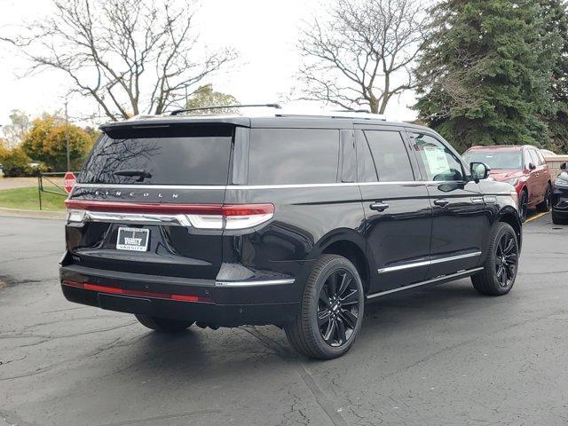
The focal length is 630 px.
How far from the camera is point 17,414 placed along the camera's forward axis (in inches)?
155

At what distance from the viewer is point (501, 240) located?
6.99 m

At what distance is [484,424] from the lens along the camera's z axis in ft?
11.9

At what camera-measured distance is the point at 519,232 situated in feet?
24.2

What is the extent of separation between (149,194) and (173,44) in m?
24.1

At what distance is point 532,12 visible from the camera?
3169cm

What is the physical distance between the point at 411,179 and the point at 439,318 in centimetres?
141

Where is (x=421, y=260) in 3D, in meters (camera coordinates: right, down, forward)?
(1.25, 0.43, 5.71)

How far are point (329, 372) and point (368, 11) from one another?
24840 mm

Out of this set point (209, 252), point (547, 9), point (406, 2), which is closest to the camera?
point (209, 252)

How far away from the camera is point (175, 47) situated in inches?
1068

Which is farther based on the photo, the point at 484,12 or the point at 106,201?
the point at 484,12

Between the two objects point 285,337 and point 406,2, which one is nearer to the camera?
point 285,337

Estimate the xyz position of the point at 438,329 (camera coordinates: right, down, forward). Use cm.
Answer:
(140, 105, 566)

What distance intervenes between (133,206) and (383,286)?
224cm

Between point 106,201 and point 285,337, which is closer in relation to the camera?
point 106,201

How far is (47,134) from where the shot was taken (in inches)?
1772

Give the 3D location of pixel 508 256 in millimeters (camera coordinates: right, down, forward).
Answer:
(2541, 496, 7090)

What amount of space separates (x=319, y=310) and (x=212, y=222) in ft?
3.74

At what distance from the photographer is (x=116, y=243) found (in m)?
4.50

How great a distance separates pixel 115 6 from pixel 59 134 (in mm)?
22236

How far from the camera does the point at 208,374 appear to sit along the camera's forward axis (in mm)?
4617

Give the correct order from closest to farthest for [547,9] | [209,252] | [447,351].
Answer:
[209,252] → [447,351] → [547,9]
